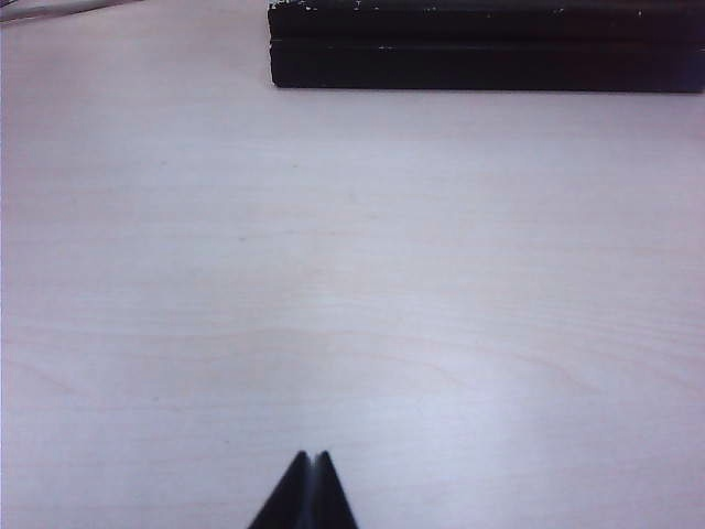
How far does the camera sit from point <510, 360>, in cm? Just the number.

20.6

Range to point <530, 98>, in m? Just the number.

0.342

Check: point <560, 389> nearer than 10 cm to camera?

No

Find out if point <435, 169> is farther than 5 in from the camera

Yes

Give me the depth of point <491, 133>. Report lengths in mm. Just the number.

314

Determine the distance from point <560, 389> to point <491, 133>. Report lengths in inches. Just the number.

6.9

